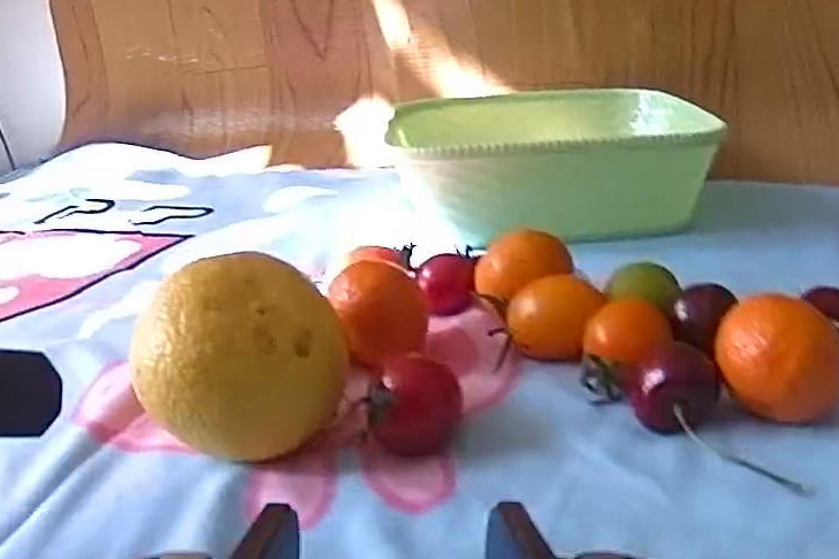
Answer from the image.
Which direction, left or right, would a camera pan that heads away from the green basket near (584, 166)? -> left
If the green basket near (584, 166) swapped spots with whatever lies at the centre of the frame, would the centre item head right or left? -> right
